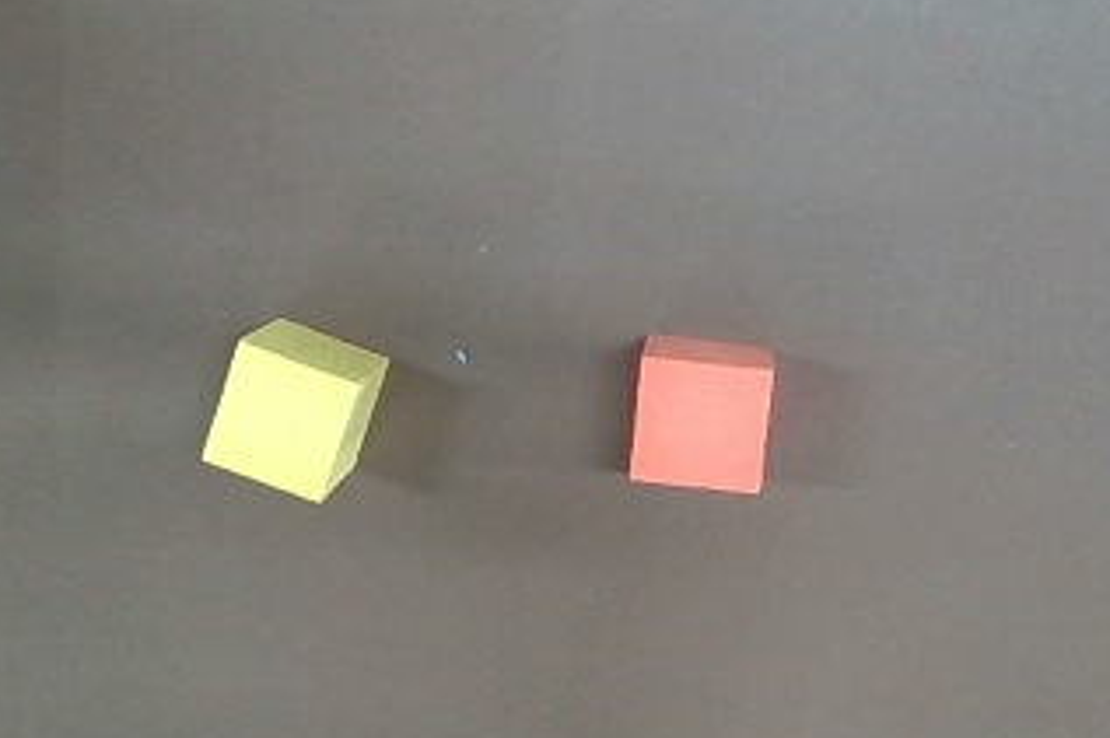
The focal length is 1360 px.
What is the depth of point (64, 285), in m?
0.684
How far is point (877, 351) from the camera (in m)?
0.682
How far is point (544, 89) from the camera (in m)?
0.660
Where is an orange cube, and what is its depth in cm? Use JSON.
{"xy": [705, 389], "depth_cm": 62.8}
